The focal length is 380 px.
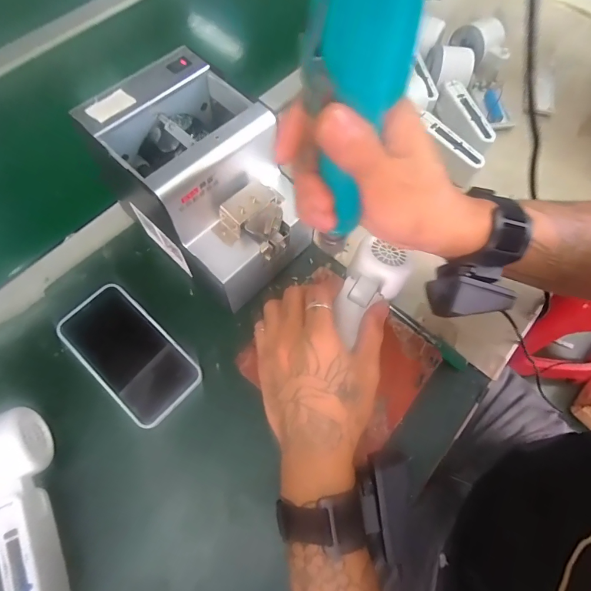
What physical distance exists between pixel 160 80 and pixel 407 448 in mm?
389

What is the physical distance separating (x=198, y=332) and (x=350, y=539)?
8.99 inches

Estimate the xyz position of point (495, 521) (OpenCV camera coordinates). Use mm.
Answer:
(189, 214, 358)

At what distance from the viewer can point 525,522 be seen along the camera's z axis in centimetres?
33.5

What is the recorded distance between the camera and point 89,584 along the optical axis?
0.304 m

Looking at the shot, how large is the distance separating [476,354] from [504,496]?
137 mm

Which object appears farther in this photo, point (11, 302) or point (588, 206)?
point (11, 302)

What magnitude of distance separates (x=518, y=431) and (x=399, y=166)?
43.9cm

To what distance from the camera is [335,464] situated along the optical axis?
0.265 meters

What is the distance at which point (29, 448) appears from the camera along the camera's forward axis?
0.992ft

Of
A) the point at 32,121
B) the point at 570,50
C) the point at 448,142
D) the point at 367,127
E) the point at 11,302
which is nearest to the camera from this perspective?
the point at 367,127

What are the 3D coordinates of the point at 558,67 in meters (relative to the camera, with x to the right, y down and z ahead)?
(0.374, -0.324, 0.538)

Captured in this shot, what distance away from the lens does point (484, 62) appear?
1.716 feet

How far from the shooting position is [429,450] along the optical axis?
1.133 feet

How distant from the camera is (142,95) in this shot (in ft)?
1.045

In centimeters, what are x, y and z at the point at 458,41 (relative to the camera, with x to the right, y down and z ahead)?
(22.5, -35.1, 52.2)

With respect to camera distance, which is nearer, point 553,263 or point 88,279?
point 553,263

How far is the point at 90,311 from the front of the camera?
383mm

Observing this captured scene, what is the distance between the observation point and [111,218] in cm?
42.9

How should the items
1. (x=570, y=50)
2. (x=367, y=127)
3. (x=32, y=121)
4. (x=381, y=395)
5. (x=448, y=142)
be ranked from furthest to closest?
(x=32, y=121)
(x=570, y=50)
(x=448, y=142)
(x=381, y=395)
(x=367, y=127)

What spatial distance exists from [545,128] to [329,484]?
0.534 m

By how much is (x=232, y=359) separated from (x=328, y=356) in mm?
139

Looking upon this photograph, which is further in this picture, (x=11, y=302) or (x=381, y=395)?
(x=11, y=302)
